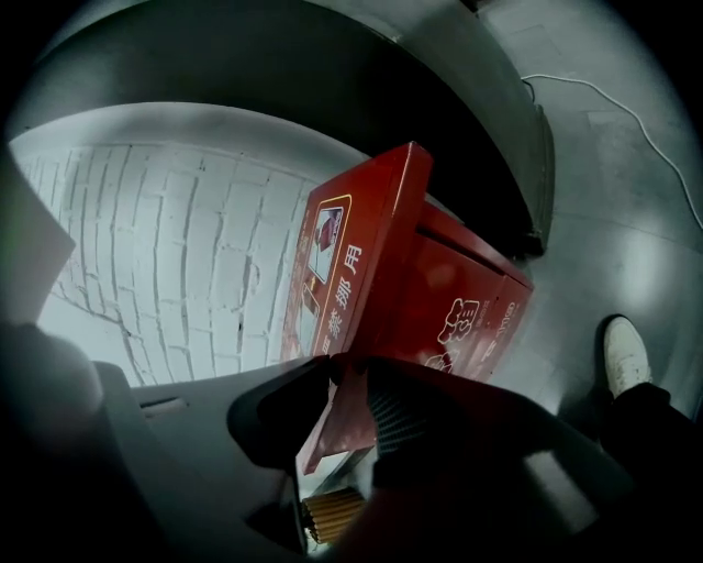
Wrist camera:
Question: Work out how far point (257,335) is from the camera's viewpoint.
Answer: approx. 13.0 inches

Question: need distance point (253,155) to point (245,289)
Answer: approx. 9.6 inches

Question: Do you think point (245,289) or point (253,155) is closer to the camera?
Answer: point (253,155)

